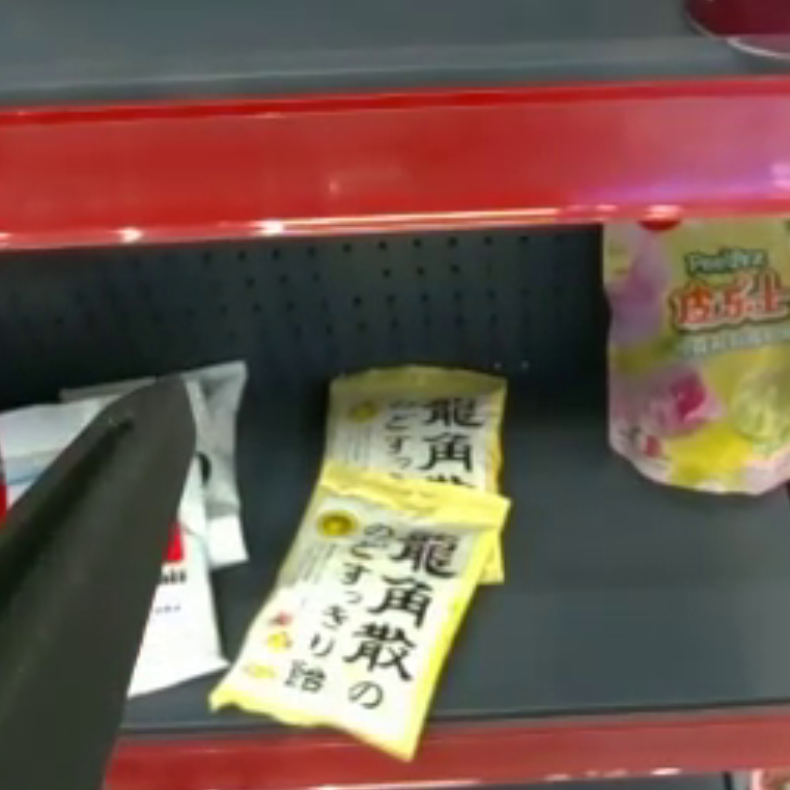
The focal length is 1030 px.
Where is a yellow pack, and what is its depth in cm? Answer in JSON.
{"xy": [735, 290], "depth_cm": 64.7}
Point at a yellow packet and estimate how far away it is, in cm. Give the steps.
Position in the image: (356, 623)
Edges: (280, 572), (454, 641)
Apparent size = √((454 − 280)² + (641 − 572)²) = 187 px
True size ≈ 12.2 cm
Depth = focal length × true size / apparent size = 1030 × 12.2 / 187 = 67.2 cm
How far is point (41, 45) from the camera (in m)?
0.310
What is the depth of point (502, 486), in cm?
72.0
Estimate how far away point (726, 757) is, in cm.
63.2
